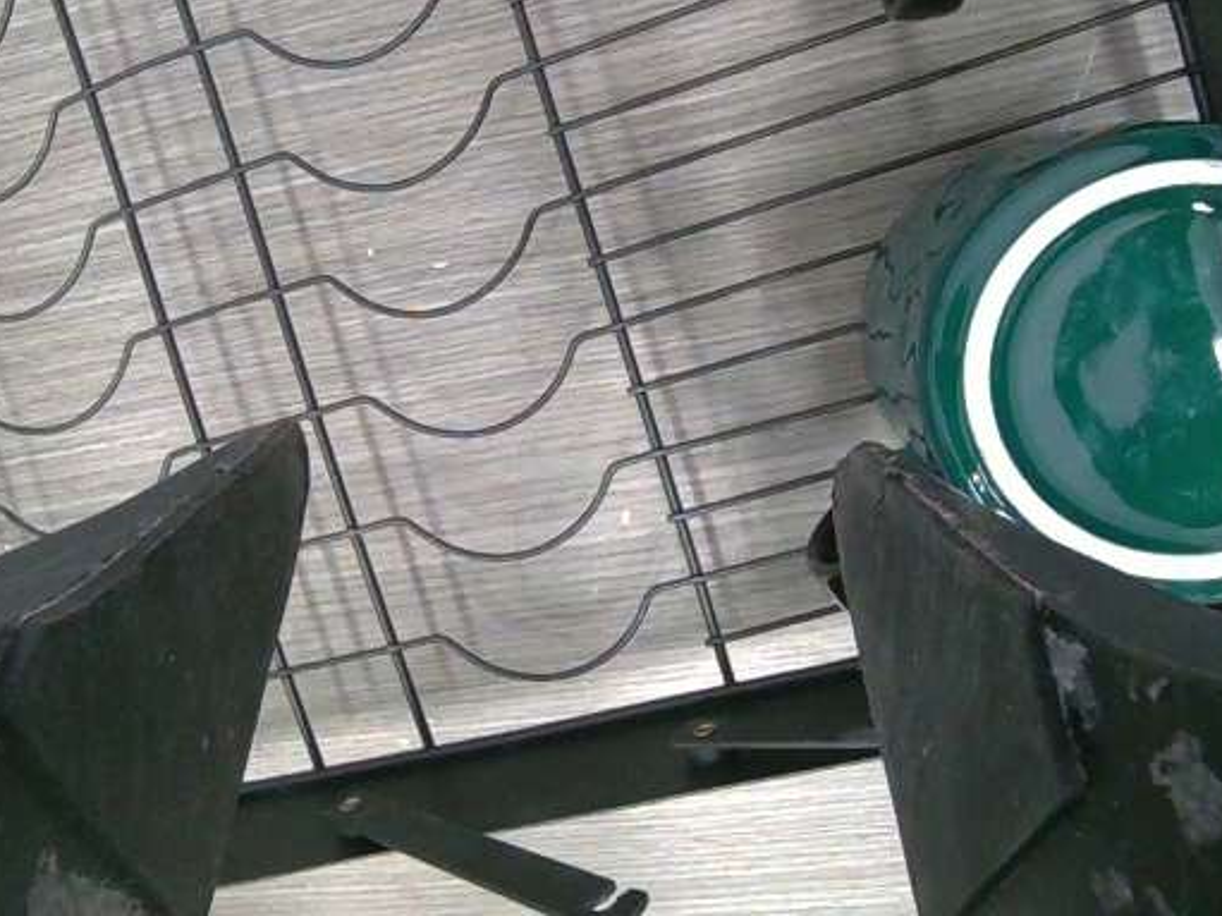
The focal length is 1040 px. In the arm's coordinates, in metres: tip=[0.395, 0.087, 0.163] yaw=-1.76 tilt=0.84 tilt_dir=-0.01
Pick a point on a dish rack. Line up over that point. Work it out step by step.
Dish rack: at (68, 228)
Spot straight below the gripper: (669, 381)
Offset right in the picture ≈ -0.176 m
Offset up in the picture ≈ 0.042 m
Picture right, in the arm's axes = (cos(yaw), sin(yaw)) = (cos(-1.76), sin(-1.76)) = (-0.188, -0.982)
Picture up, in the arm's axes = (-sin(yaw), cos(yaw)) = (0.982, -0.188)
Move = offset right · picture right + offset up · picture up = -0.176 · (-0.188, -0.982) + 0.042 · (0.982, -0.188) = (0.074, 0.165) m
Target = tip + move = (0.395, 0.087) + (0.074, 0.165) = (0.469, 0.252) m
Length of the move = √(0.074² + 0.165²) = 0.181 m
Lined up before the move (within 0.02 m)? 0.181 ≥ 0.02, so no
